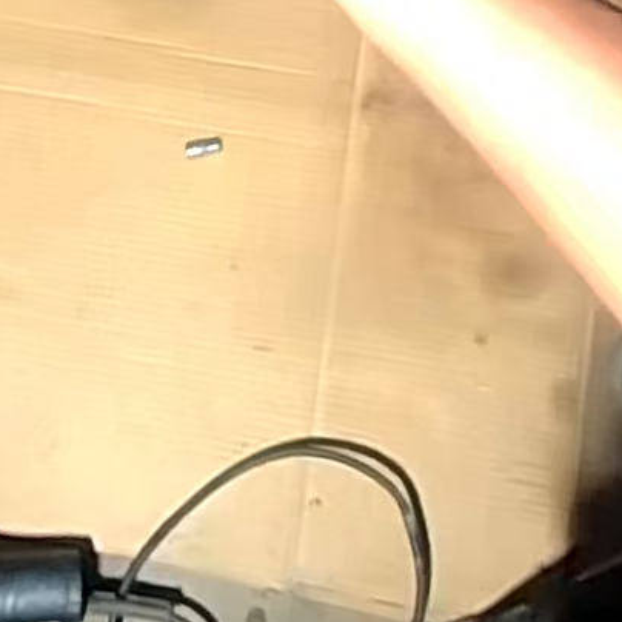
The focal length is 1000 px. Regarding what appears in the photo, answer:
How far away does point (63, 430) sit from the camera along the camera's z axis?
2.310ft

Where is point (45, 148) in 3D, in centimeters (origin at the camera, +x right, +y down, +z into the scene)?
(-19.7, -12.0, 71.7)

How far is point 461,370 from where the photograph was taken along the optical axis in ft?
2.440

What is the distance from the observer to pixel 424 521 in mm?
720

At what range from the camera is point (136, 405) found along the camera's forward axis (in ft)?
2.346

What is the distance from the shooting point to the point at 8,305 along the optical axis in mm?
709

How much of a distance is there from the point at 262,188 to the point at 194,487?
217 mm

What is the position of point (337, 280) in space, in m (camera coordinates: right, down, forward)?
(0.018, -0.024, 0.739)

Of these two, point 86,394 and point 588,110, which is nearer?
point 588,110

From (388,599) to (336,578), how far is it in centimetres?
3.7

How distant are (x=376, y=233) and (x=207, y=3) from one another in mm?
218

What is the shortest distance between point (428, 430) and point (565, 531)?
109mm

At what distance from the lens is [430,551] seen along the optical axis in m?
0.718

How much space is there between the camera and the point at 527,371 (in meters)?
0.746

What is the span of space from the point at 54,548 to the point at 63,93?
0.323 meters

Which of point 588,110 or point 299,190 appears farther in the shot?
point 299,190

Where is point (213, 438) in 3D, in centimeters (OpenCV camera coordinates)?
(-7.0, 8.7, 72.0)

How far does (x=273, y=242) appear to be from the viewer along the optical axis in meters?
0.736

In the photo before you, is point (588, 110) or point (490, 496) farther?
point (490, 496)

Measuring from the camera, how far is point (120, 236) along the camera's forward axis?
72.4 centimetres

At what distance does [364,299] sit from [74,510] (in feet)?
0.826
